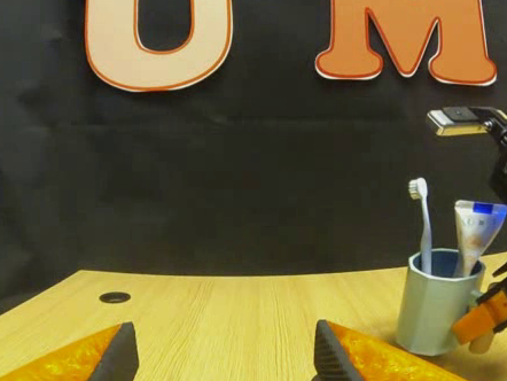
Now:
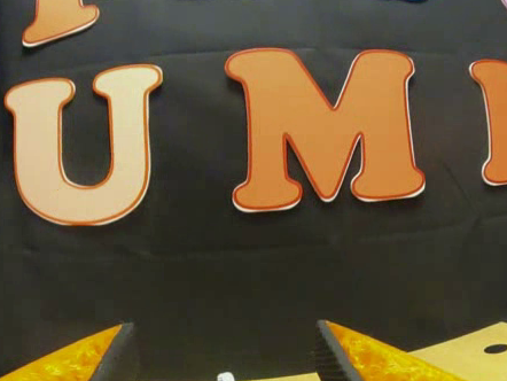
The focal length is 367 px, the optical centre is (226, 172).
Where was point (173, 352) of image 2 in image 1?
[245, 228]
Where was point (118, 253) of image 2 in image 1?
[193, 121]
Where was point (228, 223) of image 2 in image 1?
[309, 90]
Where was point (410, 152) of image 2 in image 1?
[483, 43]
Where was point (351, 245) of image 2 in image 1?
[427, 124]
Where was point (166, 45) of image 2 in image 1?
out of view
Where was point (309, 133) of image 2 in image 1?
[389, 11]
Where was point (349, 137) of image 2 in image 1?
[427, 20]
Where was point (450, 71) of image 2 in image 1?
out of view
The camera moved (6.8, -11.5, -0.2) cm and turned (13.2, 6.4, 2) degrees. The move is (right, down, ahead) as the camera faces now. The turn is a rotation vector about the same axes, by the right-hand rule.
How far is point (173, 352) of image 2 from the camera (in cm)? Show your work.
Match in image 1: (245, 228)
Lens distortion: too large to triangulate
Depth by eye ≈ 61.6 cm
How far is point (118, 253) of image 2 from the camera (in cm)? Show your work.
Match in image 1: (193, 121)
Lens distortion: too large to triangulate
Depth by eye ≈ 62.4 cm
